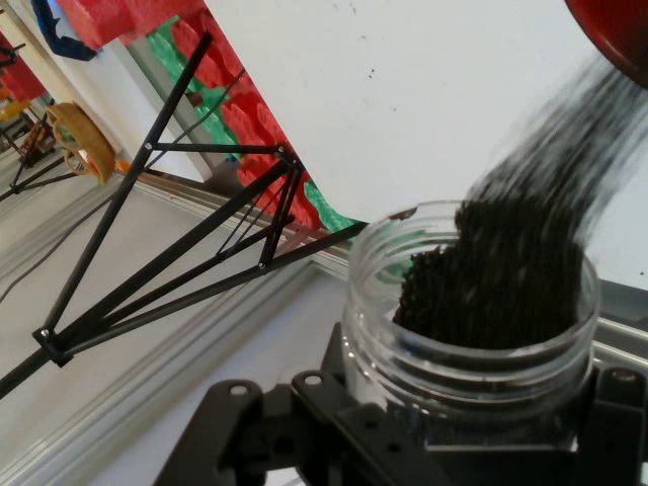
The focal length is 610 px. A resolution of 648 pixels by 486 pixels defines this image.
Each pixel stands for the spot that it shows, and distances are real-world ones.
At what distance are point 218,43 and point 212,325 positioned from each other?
1.571 ft

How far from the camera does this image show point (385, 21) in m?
0.475

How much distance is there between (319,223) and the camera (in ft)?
3.609

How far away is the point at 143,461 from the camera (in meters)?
0.957

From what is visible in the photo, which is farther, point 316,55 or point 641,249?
point 316,55

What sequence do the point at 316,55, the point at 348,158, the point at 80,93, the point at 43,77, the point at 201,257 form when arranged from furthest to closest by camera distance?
the point at 43,77, the point at 80,93, the point at 201,257, the point at 348,158, the point at 316,55

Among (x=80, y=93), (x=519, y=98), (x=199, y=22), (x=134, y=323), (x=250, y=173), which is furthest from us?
(x=80, y=93)

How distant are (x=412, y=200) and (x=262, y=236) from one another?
50.8 centimetres

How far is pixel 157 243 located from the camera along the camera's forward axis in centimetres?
180.6

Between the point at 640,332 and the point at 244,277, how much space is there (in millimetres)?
469

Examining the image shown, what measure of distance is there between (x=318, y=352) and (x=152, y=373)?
0.958 feet

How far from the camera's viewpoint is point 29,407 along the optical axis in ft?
3.821

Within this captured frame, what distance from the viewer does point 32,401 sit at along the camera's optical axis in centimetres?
117.9

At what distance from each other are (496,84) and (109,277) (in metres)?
1.539

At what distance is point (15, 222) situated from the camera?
8.601 ft

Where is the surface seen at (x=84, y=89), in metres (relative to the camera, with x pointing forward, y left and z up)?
(1.695, 0.656, 0.426)

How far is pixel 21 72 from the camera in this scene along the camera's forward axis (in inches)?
94.72

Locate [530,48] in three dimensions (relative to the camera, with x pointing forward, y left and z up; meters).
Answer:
(0.382, -0.127, 0.122)

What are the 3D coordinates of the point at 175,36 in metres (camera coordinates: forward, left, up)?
(1.010, 0.242, 0.340)

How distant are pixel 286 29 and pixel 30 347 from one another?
1275mm

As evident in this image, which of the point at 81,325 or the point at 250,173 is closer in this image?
the point at 81,325

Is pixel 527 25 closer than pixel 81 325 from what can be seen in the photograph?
Yes

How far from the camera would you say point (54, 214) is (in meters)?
2.457
